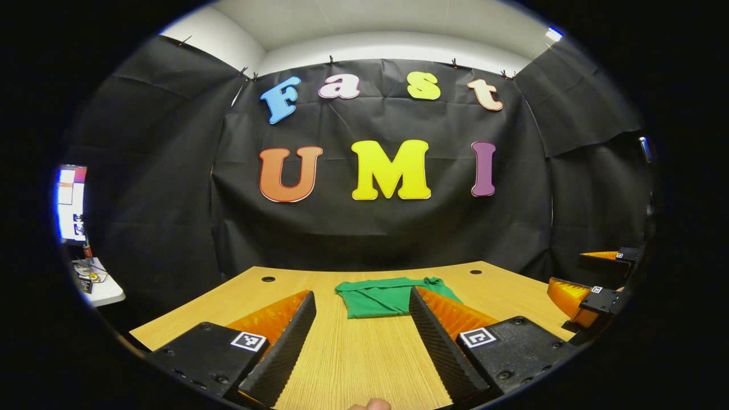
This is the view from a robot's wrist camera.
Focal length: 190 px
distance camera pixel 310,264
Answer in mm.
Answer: Roughly 780 mm.
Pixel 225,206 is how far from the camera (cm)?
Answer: Maybe 72.8 cm.
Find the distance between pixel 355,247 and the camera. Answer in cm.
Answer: It's roughly 77.5 cm from the lens.
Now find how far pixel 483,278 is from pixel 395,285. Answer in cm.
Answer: I'd say 35.2 cm.
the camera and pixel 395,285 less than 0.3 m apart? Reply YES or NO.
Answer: NO
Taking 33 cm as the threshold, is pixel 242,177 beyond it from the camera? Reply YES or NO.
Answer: YES
